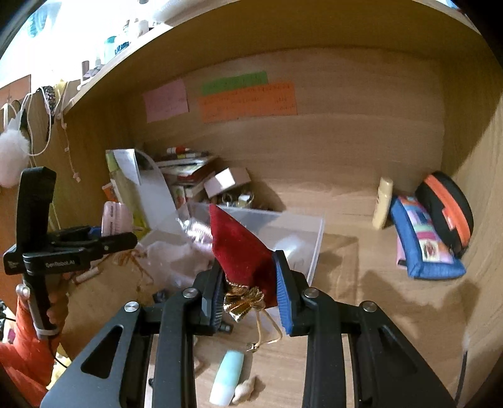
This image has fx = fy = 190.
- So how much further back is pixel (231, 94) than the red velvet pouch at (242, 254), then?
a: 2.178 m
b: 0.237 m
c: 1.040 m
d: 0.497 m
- b
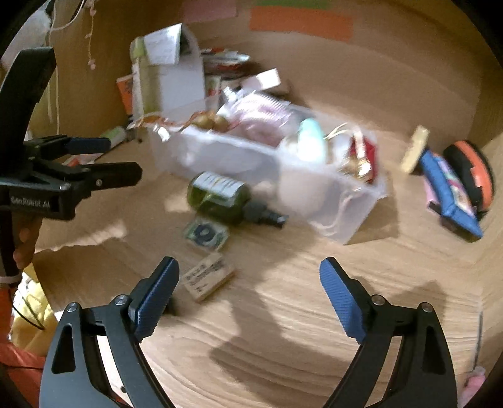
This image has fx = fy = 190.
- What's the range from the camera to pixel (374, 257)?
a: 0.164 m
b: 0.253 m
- a
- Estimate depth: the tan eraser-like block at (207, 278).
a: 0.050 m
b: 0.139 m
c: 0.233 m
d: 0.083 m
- b
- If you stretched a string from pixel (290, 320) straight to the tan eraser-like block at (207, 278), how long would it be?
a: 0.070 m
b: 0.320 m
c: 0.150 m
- a
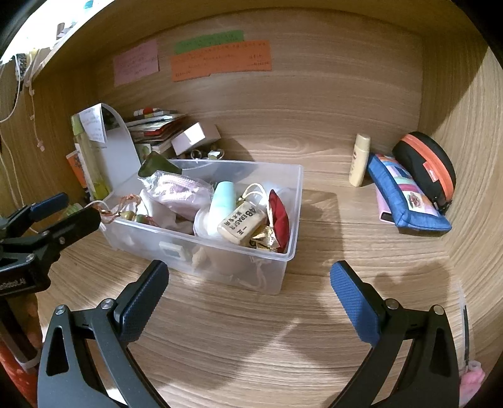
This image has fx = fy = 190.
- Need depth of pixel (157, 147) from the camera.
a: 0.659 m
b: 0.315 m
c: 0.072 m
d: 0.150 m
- b
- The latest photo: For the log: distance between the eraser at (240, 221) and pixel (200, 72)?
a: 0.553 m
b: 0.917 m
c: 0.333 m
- c
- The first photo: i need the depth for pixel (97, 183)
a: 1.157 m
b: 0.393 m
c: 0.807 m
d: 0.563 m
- b
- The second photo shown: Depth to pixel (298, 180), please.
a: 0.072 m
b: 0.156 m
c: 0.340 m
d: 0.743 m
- b
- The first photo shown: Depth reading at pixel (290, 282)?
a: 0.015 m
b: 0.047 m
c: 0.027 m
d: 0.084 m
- d
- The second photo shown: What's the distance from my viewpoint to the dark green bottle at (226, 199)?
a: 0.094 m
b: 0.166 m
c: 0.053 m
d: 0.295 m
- b
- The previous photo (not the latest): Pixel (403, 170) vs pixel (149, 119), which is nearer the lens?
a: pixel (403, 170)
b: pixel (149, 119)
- b
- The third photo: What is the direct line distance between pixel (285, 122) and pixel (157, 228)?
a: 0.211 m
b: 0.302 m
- b
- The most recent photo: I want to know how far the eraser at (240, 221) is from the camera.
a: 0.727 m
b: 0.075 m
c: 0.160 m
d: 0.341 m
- c
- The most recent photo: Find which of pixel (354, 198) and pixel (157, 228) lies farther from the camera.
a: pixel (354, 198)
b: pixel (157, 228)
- a
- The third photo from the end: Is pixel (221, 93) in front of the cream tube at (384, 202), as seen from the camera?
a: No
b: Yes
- a
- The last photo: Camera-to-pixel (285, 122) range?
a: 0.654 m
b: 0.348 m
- b
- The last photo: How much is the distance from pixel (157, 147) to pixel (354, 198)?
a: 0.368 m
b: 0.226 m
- a
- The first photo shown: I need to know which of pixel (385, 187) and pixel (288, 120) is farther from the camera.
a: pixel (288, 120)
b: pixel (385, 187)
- a
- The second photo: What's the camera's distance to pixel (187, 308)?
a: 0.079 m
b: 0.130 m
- b
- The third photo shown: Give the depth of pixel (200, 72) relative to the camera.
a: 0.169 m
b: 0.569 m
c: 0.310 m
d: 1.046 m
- c
